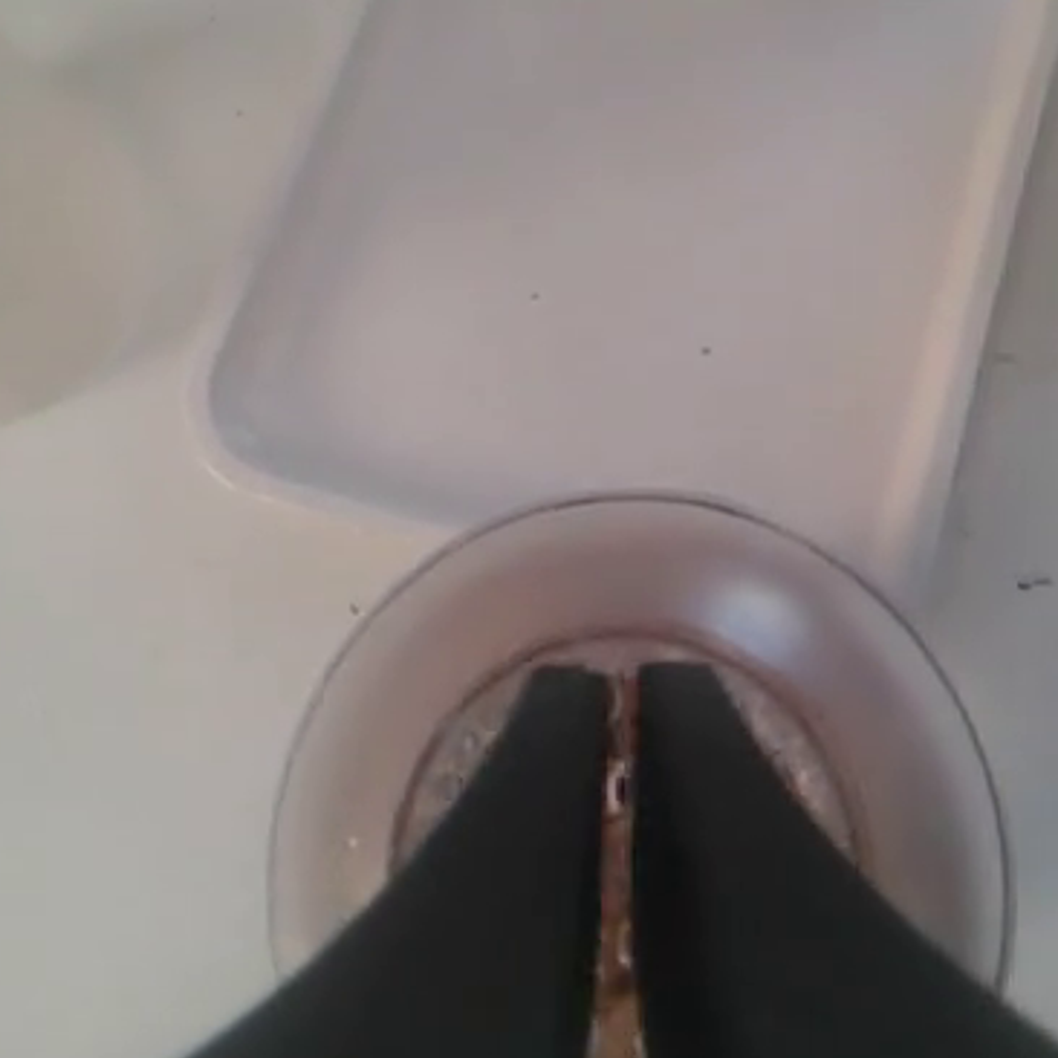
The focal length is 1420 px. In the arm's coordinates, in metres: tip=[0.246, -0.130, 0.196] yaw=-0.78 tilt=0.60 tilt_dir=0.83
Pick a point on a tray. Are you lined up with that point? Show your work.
Tray: pixel (660, 140)
Spot straight below the gripper: (625, 729)
Offset right in the image ≈ 0.009 m
Offset up in the image ≈ 0.145 m
Image right, in the arm's axes = (cos(yaw), sin(yaw)) = (cos(-0.78), sin(-0.78)) = (0.711, -0.703)
Image up, in the arm's axes = (-sin(yaw), cos(yaw)) = (0.703, 0.711)
Move = offset right · image right + offset up · image up = 0.009 · (0.711, -0.703) + 0.145 · (0.703, 0.711) = (0.108, 0.097) m
Target = tip + move = (0.246, -0.130) + (0.108, 0.097) = (0.354, -0.033) m
Distance to move = √(0.108² + 0.097²) = 0.145 m
Lined up (within 0.02 m)? 0.145 ≥ 0.02, so no
